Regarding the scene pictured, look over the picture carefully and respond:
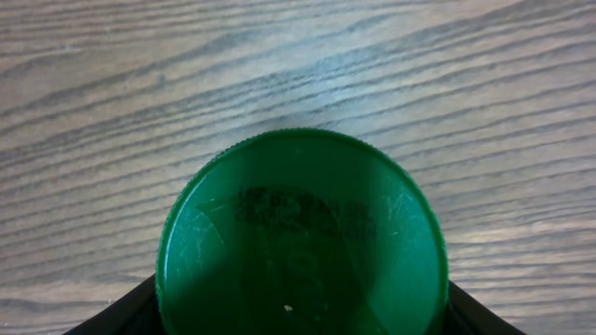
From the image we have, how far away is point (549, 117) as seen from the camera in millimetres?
158

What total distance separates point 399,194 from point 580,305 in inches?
7.09

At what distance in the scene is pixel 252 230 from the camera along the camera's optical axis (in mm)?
66

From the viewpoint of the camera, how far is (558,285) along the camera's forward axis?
0.542 feet

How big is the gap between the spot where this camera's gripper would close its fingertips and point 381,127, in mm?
94

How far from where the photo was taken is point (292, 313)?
0.213 feet

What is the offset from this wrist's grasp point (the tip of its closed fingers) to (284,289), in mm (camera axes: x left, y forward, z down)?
(2, -30, -7)

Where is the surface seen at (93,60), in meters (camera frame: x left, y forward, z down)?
(0.106, 0.154, -0.056)

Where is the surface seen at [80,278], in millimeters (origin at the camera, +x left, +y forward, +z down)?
(119, 163, 60)

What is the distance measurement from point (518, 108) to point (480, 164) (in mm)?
35

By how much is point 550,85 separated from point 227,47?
169mm

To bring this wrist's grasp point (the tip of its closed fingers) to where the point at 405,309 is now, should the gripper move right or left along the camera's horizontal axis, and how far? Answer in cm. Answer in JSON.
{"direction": "right", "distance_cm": 2.4}

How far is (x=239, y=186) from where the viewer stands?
6.7 centimetres

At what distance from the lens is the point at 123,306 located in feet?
0.21

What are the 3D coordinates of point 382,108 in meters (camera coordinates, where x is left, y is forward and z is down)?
(-0.043, 0.157, -0.031)

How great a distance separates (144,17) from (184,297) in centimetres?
14.8

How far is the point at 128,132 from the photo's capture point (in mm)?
157

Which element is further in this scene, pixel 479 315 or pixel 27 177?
pixel 27 177

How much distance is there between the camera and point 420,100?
0.515 ft

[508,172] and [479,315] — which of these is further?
[508,172]

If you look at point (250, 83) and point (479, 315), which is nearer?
point (479, 315)

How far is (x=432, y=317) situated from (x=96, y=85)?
0.18m

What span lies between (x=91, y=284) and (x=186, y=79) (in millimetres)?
123

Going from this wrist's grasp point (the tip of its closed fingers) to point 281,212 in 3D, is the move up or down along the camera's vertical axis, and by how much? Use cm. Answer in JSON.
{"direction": "up", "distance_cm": 2.4}

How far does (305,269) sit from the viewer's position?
6.6 centimetres
